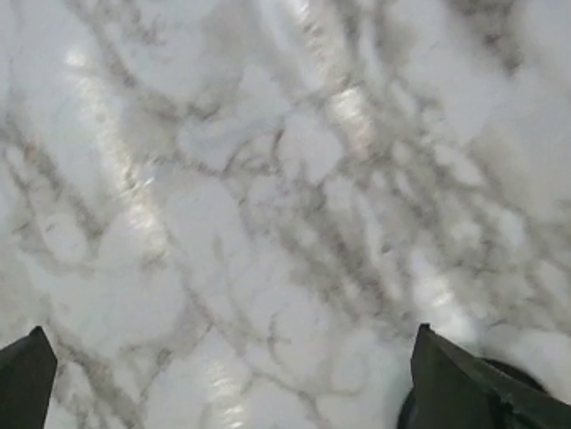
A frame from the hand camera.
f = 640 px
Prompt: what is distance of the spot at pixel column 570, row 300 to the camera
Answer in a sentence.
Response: The camera is separated from the spot at pixel column 570, row 300 by 36.9cm.

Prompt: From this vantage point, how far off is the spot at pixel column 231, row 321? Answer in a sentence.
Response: The camera is separated from the spot at pixel column 231, row 321 by 39.0cm.

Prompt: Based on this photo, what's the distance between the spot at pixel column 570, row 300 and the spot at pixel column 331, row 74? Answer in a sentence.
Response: Measured in 3D, the distance from the spot at pixel column 570, row 300 to the spot at pixel column 331, row 74 is 18.9cm.

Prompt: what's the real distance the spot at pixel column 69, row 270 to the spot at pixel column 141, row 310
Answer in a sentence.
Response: A string stretched from the spot at pixel column 69, row 270 to the spot at pixel column 141, row 310 would measure 5.3cm.

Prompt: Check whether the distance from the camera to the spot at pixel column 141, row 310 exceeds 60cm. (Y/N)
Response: N

